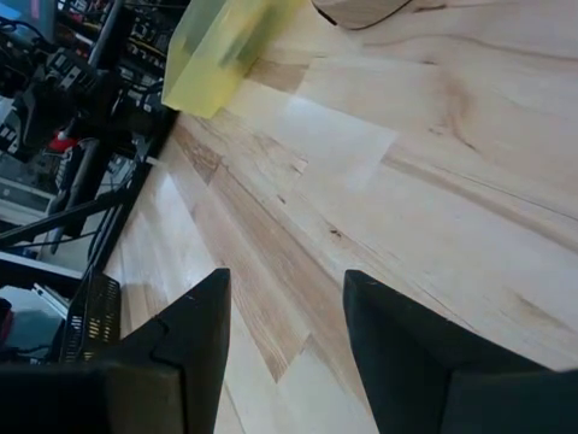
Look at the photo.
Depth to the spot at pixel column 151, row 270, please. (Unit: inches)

20.5 in

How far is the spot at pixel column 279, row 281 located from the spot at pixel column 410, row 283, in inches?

4.3 in

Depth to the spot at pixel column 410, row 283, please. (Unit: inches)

8.1 in

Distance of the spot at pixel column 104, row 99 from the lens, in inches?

24.3 in

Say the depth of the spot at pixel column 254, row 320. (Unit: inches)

11.8 in

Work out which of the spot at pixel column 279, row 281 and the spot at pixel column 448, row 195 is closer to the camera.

The spot at pixel column 448, row 195

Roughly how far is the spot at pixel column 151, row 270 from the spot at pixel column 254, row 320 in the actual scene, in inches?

10.8 in

